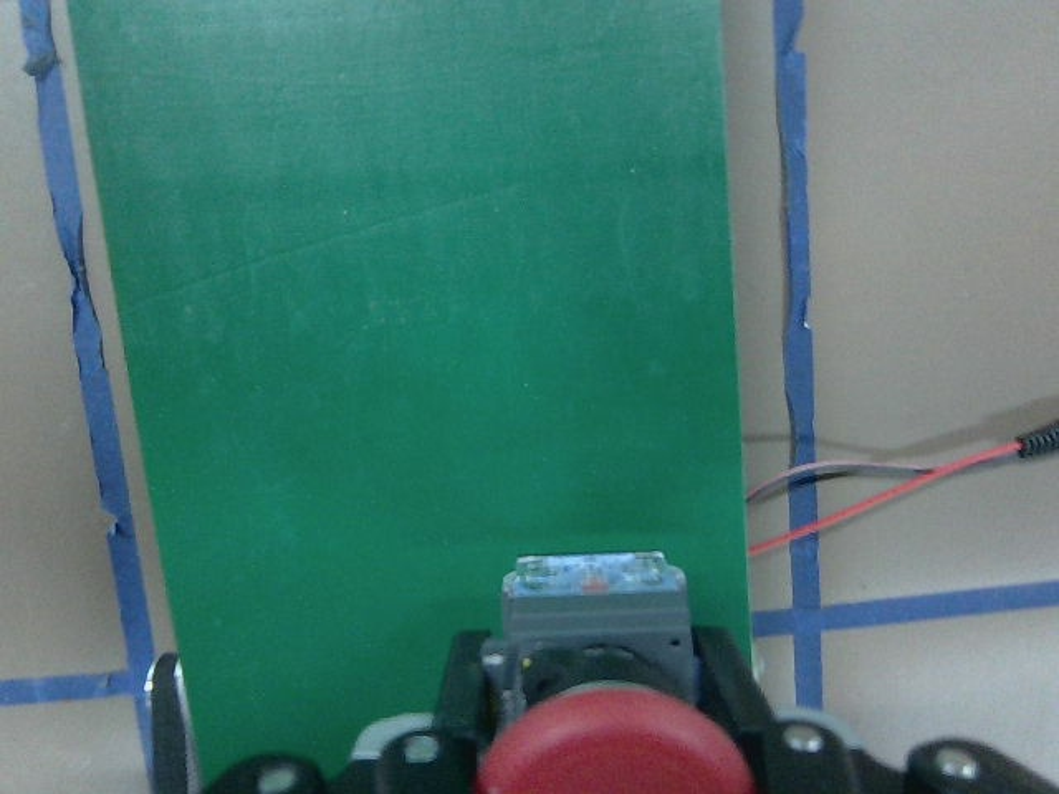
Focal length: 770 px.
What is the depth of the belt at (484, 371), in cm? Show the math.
Real size: about 14.8 cm
Edge pixels: (131, 390), (736, 359)
Size in pixels = sqrt((736 - 131)^2 + (390 - 359)^2) = 606 px
Distance from the camera = focal length * real size / size in pixels = 770 * 14.8 / 606 = 18.8 cm
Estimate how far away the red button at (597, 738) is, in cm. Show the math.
Real size: about 3.5 cm
Edge pixels: (497, 738), (728, 738)
Size in pixels = 728 - 497 = 231 px
Distance from the camera = focal length * real size / size in pixels = 770 * 3.5 / 231 = 11.7 cm
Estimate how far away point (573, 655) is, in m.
0.14
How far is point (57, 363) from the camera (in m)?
0.26
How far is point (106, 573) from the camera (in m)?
0.27
